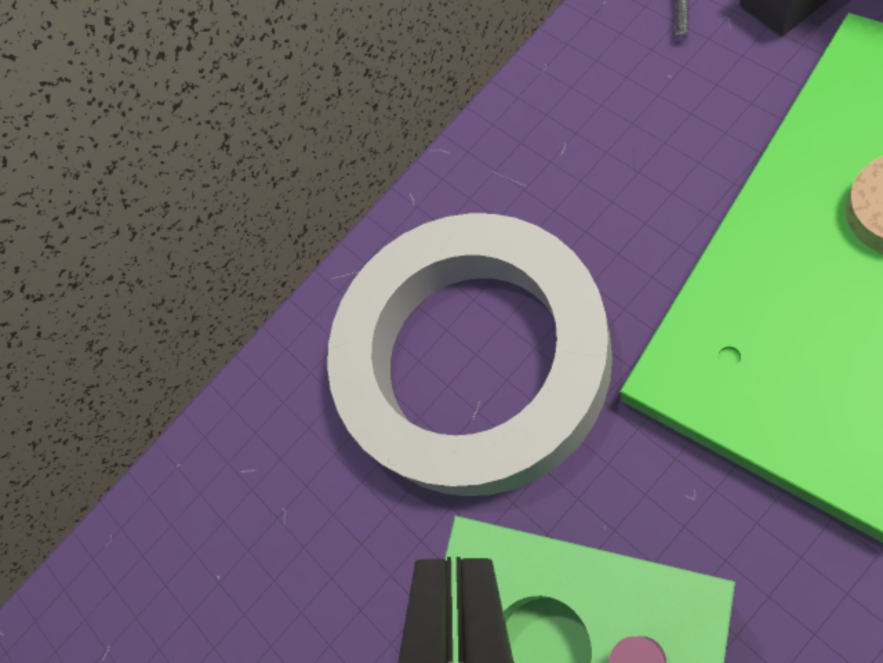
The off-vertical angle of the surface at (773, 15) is 0°.
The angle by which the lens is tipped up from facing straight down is 25°.
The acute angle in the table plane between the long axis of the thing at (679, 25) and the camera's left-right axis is 83°.
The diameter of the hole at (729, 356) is 0.8 cm.
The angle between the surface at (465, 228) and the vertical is 90°.
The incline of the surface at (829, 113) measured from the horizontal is 0°.
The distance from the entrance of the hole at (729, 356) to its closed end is 0.3 cm.
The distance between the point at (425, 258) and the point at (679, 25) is 16.0 cm.
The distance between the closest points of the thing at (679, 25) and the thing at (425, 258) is 11.6 cm.
